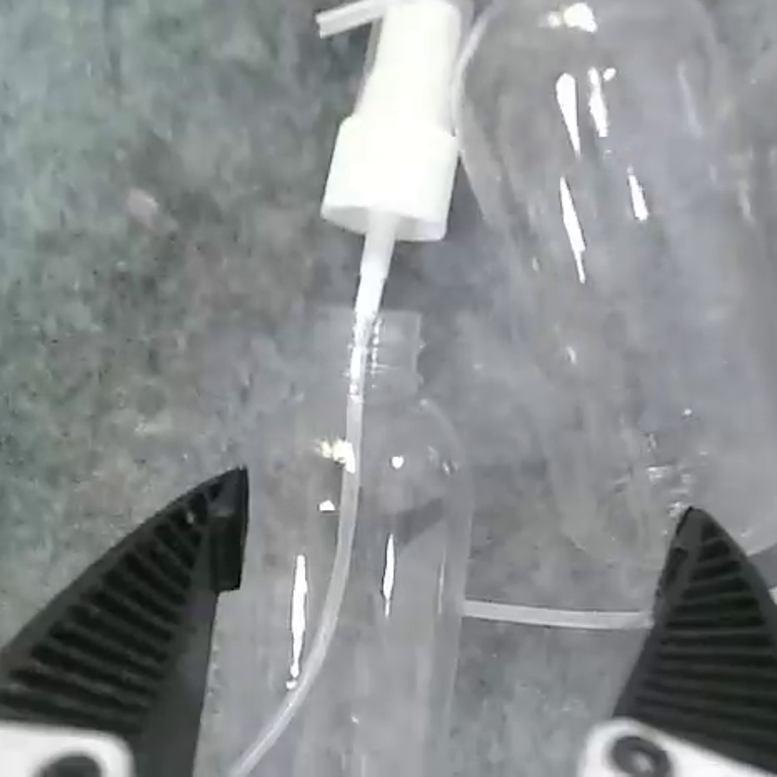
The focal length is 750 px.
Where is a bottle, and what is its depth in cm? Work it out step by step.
Location: (592, 77)
Endpoints: (515, 293), (755, 240)
Size in the image = sqrt((755 - 515)**2 + (293 - 240)**2) = 246 px
Physical size ~ 4.8 cm
Depth = focal length * physical size / size in the image = 750 * 4.8 / 246 = 14.6 cm
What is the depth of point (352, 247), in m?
0.150
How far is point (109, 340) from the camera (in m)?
0.152
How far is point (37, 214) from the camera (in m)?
0.149
